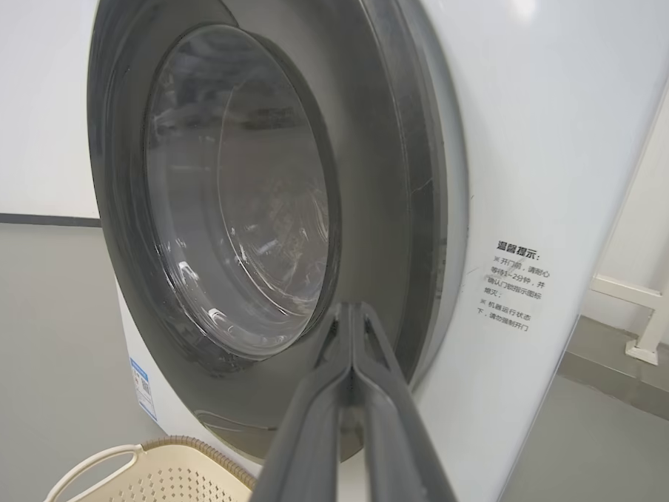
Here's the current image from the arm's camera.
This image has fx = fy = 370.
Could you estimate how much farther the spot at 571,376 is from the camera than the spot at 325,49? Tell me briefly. Something like 64.4 cm.
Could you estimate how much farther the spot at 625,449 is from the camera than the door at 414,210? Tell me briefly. Something like 47.4 cm.
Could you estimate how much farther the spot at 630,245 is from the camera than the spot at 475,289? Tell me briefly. Something like 57.3 cm.
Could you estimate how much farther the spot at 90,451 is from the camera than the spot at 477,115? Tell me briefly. Something like 37.3 cm.
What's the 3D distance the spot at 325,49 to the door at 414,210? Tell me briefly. Approximately 8.5 cm.
